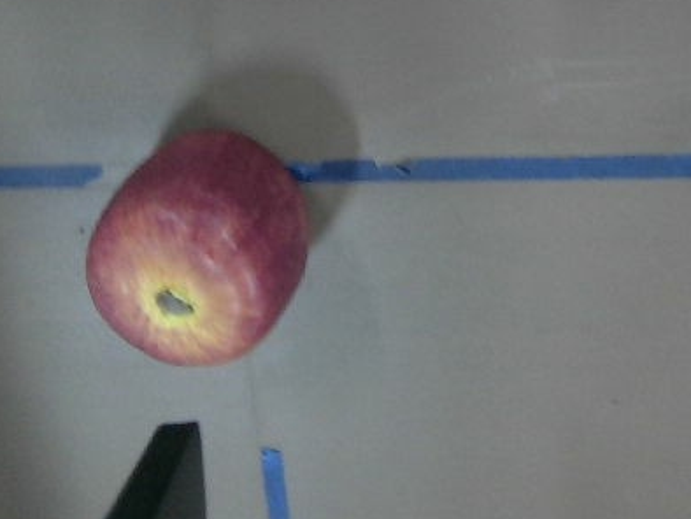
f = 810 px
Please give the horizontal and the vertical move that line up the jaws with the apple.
The offset is 74 millimeters left and 12 millimeters up.
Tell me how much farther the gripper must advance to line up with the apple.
104 millimeters from the fingertips.
